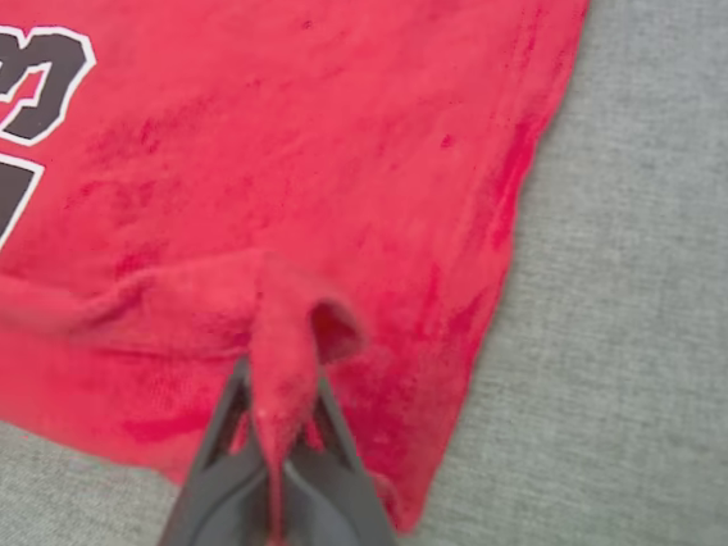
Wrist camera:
The point at column 587, row 367 sits 15.2 centimetres from the camera.
Measured point to point, the point at column 488, row 253 and the point at column 600, row 151 are 4.2 centimetres apart.
From where the picture was taken, the point at column 488, row 253 is about 16.4 centimetres away.
From the look of it, the point at column 600, row 151 is 17.7 centimetres from the camera.
The point at column 703, row 241 sits 16.4 centimetres from the camera.
The z-distance from the camera to the point at column 141, row 219 is 17.8 centimetres.
